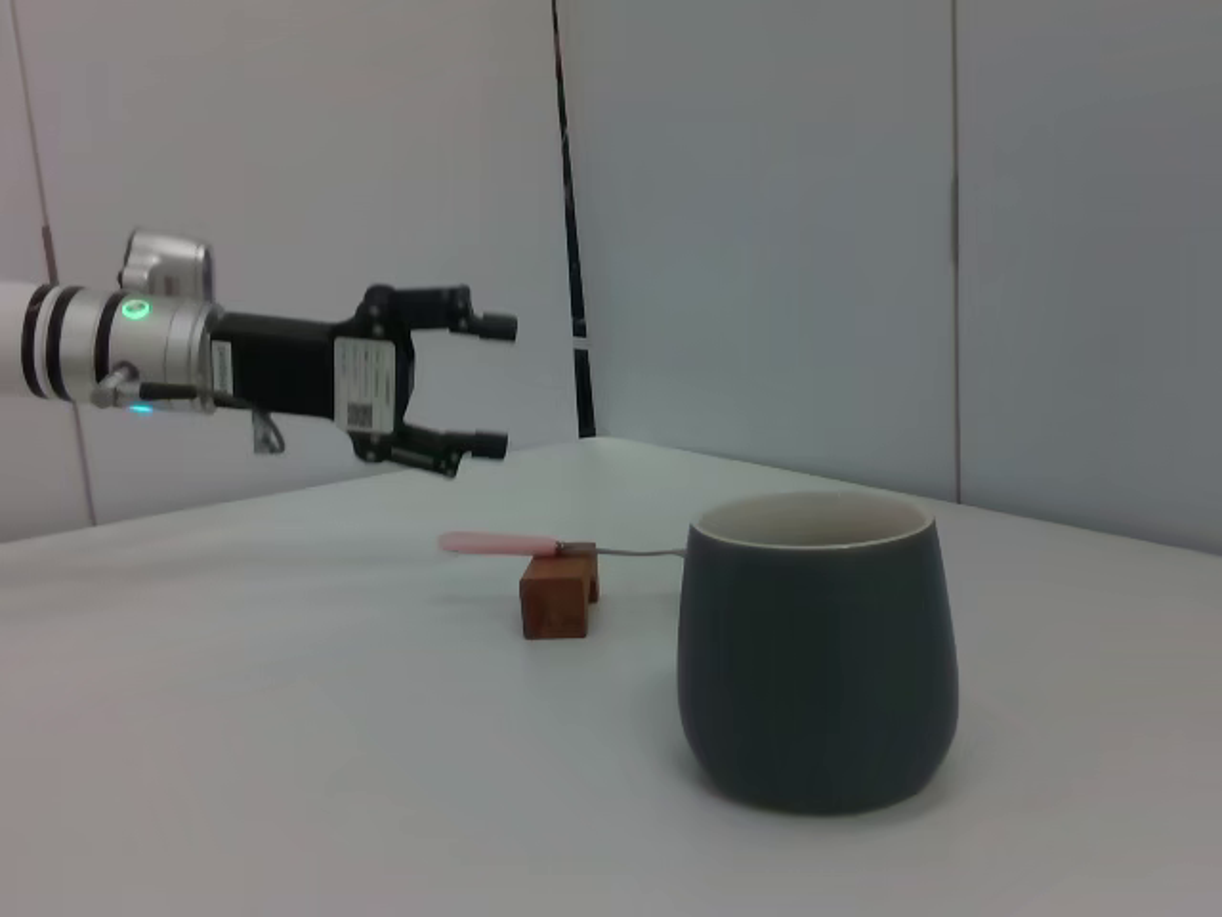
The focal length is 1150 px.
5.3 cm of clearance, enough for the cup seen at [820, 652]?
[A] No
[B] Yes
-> [A]
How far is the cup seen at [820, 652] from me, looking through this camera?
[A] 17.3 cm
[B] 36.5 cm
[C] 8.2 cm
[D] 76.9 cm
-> [B]
